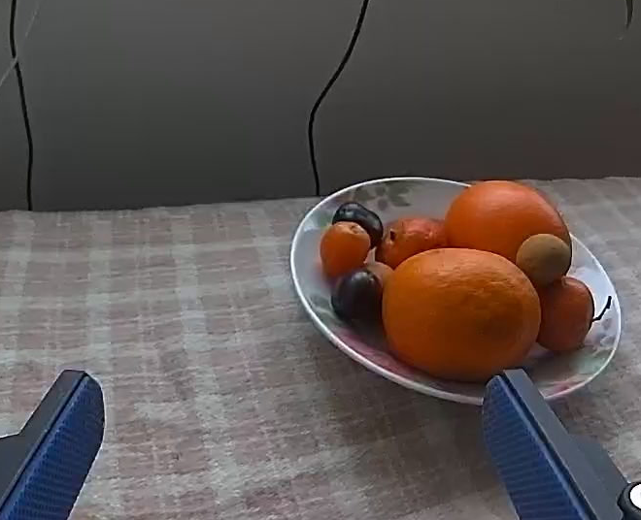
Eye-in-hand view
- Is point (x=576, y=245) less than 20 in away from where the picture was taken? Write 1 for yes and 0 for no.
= 1
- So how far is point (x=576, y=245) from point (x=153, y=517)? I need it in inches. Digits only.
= 10.7
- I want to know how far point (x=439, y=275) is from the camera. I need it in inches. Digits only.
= 9.6
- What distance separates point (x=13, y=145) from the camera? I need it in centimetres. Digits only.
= 43.2
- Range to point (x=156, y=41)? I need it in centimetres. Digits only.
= 42.7
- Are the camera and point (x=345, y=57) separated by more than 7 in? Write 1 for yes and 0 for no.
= 1
